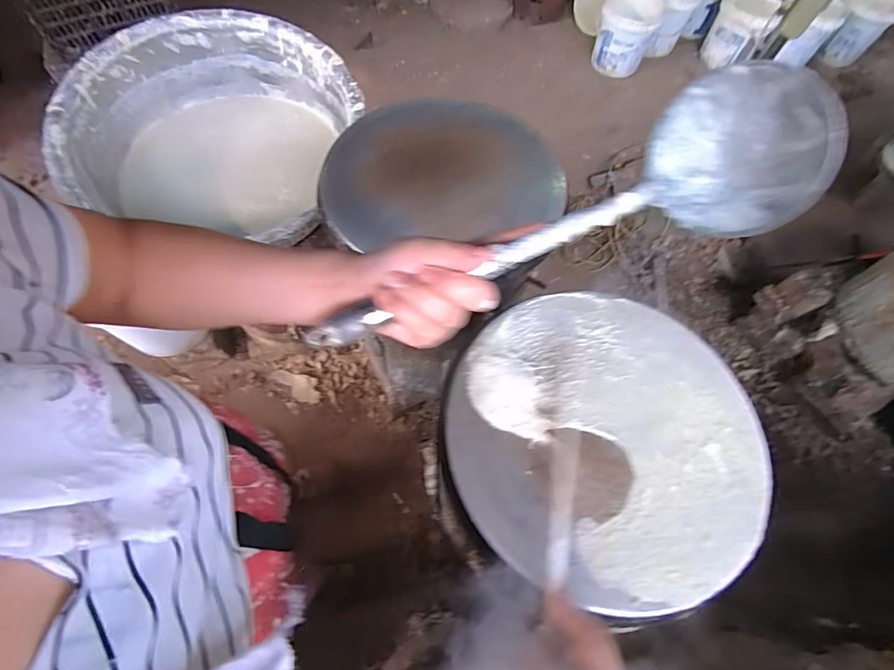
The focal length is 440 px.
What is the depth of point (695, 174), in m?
0.249
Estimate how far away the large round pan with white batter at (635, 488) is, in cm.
51.3
